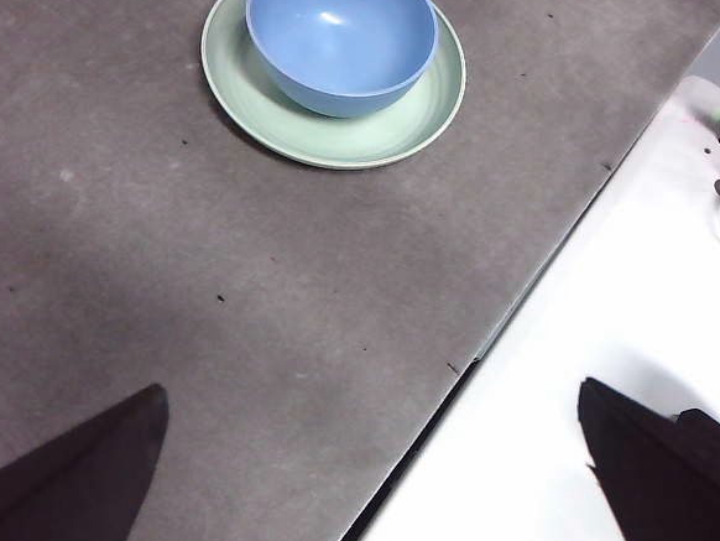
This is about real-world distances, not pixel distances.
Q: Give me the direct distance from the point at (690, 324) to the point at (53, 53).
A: 20.0 inches.
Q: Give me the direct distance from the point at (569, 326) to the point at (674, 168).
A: 7.2 inches.
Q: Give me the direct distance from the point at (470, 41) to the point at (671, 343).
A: 11.6 inches.
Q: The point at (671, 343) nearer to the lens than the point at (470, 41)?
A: Yes.
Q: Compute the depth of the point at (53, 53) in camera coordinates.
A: 16.5 inches.
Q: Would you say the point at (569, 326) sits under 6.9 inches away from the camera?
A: No.
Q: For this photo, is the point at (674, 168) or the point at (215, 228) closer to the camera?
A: The point at (215, 228).
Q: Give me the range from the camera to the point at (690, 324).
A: 16.1 inches.
